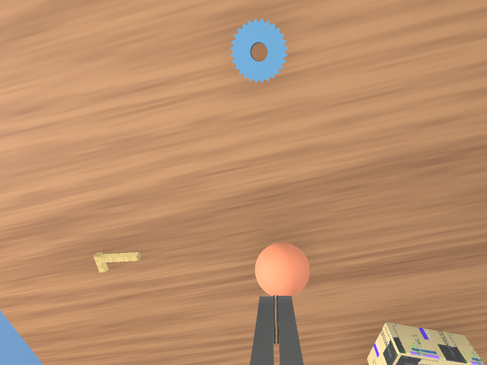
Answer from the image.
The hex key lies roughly 16.3cm from the fingertips.
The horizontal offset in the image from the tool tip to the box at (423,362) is 13.1cm to the right.
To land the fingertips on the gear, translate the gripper 1.9cm to the left, 12.3cm up and 7.4cm forward.
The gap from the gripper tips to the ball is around 5.9cm.
